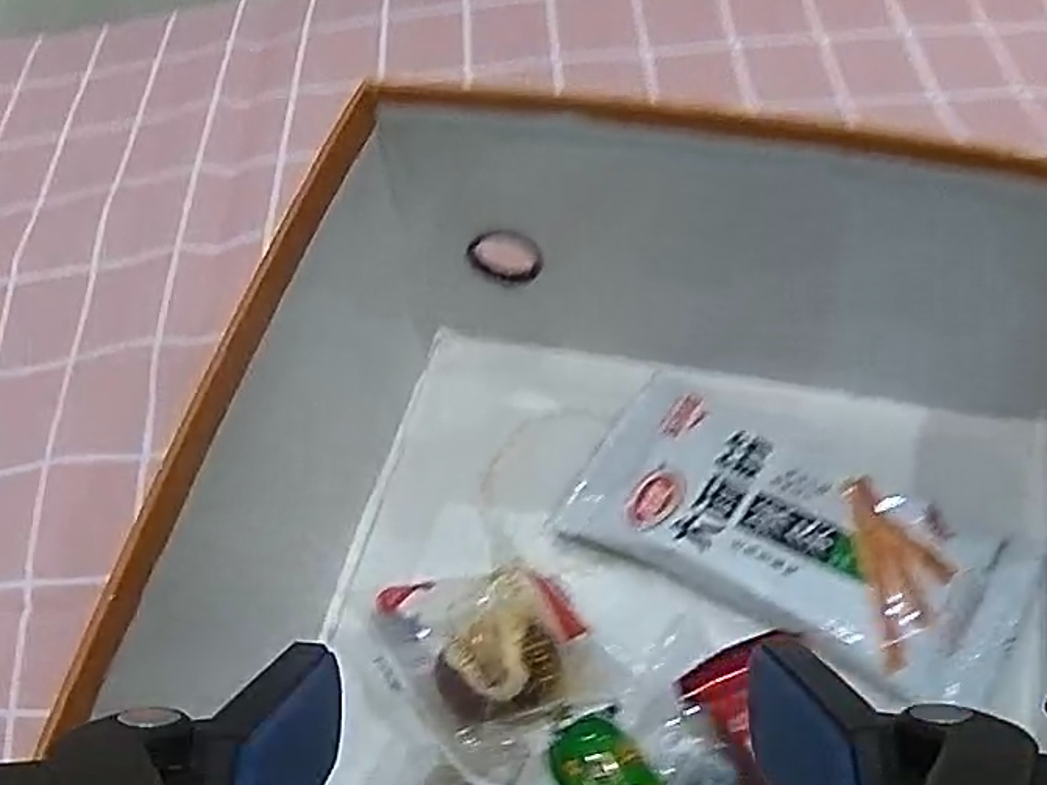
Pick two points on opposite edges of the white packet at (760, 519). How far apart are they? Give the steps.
Real size: about 14.1 cm
Edges: (602, 443), (1014, 641)
Apparent size = sqrt((1014 - 602)^2 + (641 - 443)^2) = 457 px
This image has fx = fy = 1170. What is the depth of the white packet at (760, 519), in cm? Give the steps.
Distance = focal length * real size / apparent size = 1170 * 14.1 / 457 = 36.1 cm
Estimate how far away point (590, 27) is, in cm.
49.7
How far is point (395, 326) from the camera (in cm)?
35.9
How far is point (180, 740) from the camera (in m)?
0.105
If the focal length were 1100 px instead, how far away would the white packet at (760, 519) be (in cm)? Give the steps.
Distance = focal length * real size / apparent size = 1100 * 14.1 / 457 = 33.9 cm
